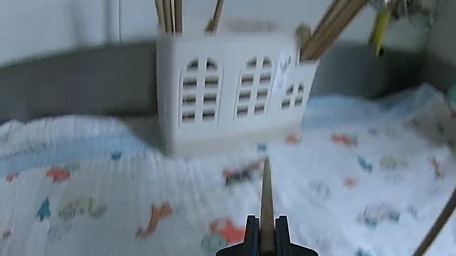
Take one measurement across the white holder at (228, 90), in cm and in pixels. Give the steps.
Physical size ≈ 14.8 cm
Opposite edges: (227, 22), (247, 143)
Size in pixels = √((247 − 227)² + (143 − 22)²) = 123 px
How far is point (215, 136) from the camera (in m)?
0.318
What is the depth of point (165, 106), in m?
0.277
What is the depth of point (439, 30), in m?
0.546
